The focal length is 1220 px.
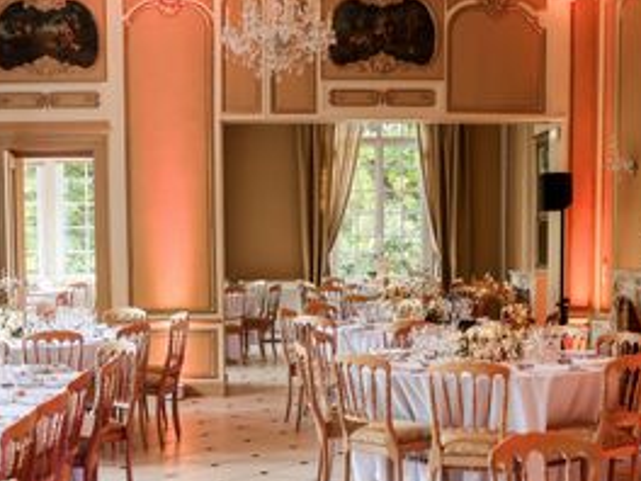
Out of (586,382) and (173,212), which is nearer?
(586,382)

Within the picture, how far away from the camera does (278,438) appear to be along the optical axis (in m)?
10.2

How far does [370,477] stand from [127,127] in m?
5.61

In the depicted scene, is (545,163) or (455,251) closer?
(545,163)

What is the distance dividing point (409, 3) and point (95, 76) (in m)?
3.19

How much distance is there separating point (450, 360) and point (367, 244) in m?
10.6

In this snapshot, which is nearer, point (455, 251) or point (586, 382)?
point (586, 382)

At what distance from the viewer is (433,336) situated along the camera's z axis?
8351mm

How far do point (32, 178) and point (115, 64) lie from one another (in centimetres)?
150

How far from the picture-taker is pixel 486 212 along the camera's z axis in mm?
17762

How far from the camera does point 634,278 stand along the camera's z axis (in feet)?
32.3

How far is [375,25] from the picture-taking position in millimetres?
12367

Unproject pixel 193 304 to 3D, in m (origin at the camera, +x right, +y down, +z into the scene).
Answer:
(-1.31, 0.67, 12.53)

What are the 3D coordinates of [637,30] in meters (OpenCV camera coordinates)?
(2.80, -1.84, 11.11)

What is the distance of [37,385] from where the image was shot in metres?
6.83

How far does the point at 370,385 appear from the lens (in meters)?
7.45

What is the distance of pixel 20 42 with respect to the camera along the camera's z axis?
12.3m

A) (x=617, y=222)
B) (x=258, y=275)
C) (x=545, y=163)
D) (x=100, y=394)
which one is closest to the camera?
(x=100, y=394)

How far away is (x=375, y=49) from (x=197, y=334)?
11.1ft

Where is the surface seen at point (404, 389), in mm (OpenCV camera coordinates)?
(517, 923, 7488)

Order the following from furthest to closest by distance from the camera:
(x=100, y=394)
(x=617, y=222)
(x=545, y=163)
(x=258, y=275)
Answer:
1. (x=258, y=275)
2. (x=545, y=163)
3. (x=617, y=222)
4. (x=100, y=394)

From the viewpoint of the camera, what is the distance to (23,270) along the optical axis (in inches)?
489

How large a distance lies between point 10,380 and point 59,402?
65.3 inches
